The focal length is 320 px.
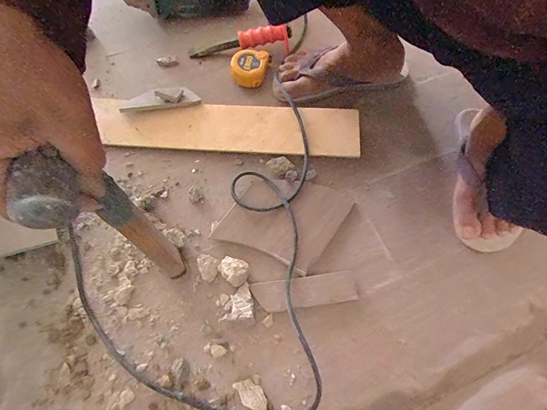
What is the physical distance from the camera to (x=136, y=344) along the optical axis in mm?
409

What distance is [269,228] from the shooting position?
1.557 feet

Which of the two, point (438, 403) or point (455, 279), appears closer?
point (438, 403)

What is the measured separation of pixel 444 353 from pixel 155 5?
0.781 meters

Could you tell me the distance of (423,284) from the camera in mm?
460

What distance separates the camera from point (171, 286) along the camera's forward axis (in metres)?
0.446

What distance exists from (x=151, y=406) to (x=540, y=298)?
54.3cm

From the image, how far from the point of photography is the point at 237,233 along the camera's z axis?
469mm

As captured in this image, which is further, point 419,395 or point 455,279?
point 455,279

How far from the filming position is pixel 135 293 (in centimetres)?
43.4

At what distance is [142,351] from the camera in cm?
40.6

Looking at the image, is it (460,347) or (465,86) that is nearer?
(460,347)

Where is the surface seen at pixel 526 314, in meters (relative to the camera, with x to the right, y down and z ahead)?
(0.352, 0.152, 0.441)

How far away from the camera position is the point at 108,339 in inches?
16.17

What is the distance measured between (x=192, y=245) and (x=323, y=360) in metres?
0.240

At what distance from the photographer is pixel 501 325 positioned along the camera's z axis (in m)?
0.435

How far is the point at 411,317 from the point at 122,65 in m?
0.674

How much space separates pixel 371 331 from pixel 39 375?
0.433 meters

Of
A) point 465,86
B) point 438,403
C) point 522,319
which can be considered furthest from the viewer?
point 465,86

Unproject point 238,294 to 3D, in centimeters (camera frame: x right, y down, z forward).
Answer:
(-4.7, 12.1, 42.7)

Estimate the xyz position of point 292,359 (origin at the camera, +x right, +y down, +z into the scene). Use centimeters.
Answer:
(2.4, 20.0, 40.8)

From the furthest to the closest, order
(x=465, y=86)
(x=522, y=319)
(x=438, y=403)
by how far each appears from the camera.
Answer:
(x=465, y=86)
(x=522, y=319)
(x=438, y=403)

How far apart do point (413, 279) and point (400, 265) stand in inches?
1.04
